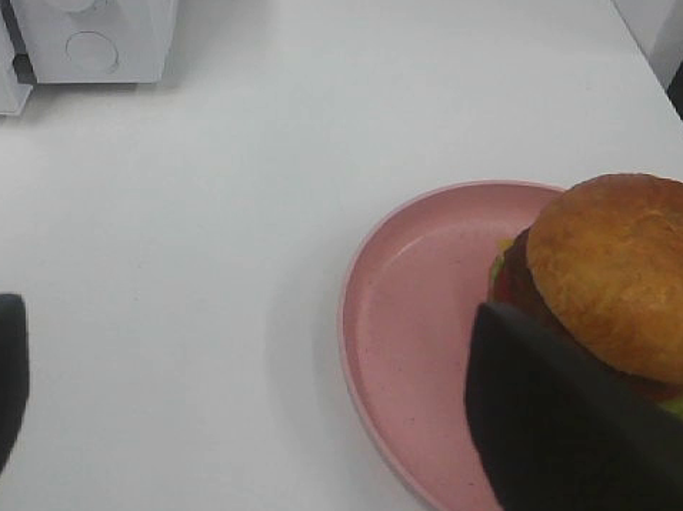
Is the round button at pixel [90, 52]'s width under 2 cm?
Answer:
No.
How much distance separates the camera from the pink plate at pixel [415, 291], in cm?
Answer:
38.2 cm.
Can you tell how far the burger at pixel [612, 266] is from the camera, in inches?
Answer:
Around 11.3 in.
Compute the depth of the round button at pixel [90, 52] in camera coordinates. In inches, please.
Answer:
It's roughly 19.6 in from the lens.
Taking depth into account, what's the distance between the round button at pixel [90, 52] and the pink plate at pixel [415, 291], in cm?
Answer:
About 27.3 cm, straight-line.
